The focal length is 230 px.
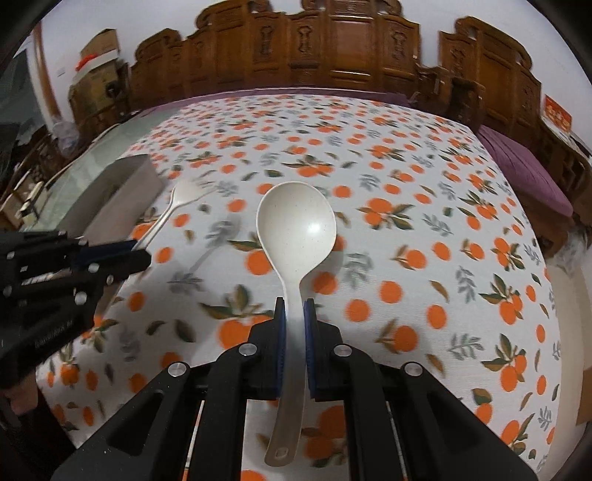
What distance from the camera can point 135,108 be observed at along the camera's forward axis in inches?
51.34

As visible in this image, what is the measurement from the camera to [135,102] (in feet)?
4.139

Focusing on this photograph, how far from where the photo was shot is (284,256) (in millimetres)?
149

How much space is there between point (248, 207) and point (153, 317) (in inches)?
5.85

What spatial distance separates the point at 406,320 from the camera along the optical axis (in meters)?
0.154

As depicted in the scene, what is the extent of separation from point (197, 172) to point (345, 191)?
21.2cm

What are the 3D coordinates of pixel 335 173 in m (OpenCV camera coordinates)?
(0.051, -0.094, 0.267)

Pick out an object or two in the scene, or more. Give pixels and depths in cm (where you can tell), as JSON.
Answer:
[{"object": "fork", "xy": [185, 194], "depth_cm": 16.8}, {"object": "large white ladle spoon", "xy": [296, 226], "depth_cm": 15.7}, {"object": "floor", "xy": [577, 315]}]

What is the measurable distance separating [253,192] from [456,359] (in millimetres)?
262

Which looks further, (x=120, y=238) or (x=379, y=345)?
(x=120, y=238)

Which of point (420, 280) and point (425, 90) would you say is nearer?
point (420, 280)

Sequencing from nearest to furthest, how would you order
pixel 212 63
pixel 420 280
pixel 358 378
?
pixel 358 378, pixel 420 280, pixel 212 63

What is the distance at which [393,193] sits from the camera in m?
0.240

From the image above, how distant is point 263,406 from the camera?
0.408ft

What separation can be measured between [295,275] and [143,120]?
87.6 cm

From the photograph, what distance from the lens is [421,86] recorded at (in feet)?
2.086

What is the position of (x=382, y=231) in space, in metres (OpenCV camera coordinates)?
(0.084, -0.018, 0.208)

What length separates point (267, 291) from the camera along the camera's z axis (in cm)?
17.9
